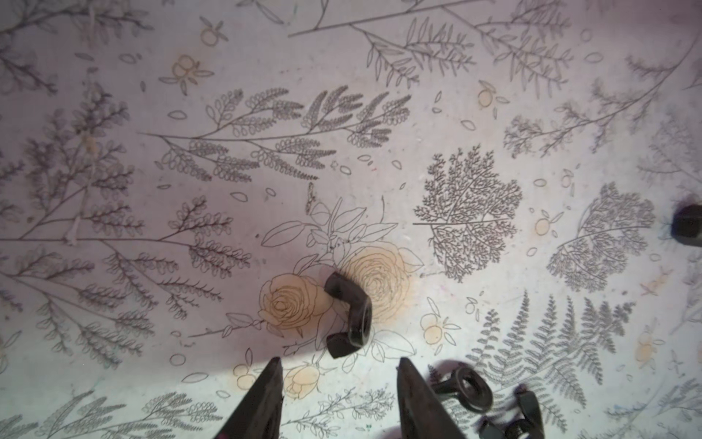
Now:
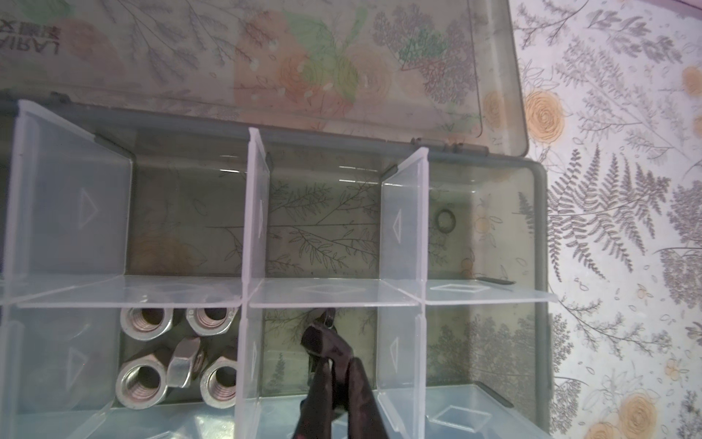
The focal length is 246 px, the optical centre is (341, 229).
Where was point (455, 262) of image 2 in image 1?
out of view
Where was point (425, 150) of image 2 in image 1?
out of view
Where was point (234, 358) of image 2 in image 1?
out of view
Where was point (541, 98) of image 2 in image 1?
out of view
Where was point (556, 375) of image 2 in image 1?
out of view
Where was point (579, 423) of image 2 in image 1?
out of view
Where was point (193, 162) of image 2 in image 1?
out of view
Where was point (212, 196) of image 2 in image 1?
out of view
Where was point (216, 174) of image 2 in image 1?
out of view
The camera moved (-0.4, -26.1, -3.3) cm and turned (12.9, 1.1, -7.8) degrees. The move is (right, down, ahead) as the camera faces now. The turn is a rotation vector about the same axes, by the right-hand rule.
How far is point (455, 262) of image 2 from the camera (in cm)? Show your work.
Same point in image 1: out of view, so can't triangulate
Estimated depth ~ 17.2 cm
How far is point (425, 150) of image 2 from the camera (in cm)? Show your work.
Same point in image 1: out of view, so can't triangulate
Estimated depth ~ 10.9 cm
